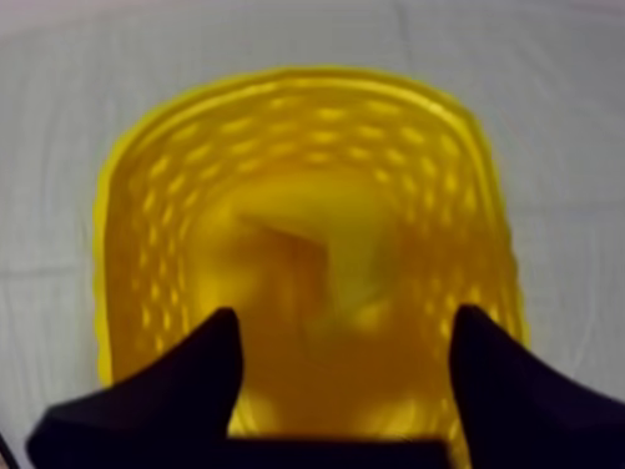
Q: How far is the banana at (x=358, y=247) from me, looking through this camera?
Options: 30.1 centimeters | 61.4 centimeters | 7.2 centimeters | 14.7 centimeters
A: 30.1 centimeters
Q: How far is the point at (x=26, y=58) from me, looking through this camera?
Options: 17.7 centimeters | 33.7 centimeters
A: 33.7 centimeters
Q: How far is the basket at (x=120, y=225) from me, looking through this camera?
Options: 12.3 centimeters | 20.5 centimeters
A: 20.5 centimeters
